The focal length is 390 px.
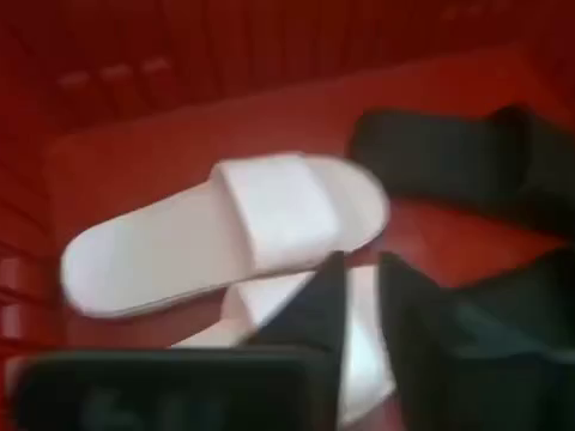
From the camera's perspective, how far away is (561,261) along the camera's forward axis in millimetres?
298

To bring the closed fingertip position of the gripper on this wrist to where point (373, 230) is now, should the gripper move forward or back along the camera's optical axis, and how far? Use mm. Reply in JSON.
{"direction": "forward", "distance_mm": 208}

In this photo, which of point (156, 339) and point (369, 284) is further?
point (156, 339)

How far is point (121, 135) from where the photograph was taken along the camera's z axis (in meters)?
0.383

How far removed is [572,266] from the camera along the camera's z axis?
0.961ft

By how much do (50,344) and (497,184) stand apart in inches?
14.61

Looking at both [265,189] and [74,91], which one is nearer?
[265,189]

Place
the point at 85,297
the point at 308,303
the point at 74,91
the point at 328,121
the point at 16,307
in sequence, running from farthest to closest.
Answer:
the point at 328,121, the point at 74,91, the point at 85,297, the point at 16,307, the point at 308,303

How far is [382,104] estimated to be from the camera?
1.318 ft

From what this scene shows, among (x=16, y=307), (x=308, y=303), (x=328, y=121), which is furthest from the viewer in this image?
(x=328, y=121)

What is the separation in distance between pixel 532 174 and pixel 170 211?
30.2cm

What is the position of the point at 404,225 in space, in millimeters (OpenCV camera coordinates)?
(108, 9, 350)

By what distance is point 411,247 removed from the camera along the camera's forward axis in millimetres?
342

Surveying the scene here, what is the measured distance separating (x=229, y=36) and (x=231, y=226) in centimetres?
16.2

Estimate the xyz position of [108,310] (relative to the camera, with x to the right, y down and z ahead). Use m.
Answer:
(-0.130, 0.069, 0.296)

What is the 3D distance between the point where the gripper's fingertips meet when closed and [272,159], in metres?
0.221

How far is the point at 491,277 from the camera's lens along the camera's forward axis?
0.311m

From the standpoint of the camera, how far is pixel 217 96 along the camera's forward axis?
39.4cm

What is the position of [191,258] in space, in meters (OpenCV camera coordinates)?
(-0.074, 0.033, 0.312)

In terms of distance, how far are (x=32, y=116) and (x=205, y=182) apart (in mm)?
144

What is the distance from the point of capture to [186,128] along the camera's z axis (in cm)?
39.0

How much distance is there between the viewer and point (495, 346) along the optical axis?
2.29 inches

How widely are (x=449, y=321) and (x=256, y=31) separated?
329 millimetres

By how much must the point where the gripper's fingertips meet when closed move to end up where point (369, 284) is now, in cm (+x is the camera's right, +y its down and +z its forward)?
(3.6, 2.9, 15.6)

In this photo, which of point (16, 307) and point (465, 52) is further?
point (465, 52)

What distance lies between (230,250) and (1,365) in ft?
0.494

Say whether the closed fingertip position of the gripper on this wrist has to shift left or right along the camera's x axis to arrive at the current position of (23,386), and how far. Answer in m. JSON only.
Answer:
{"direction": "left", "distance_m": 0.044}
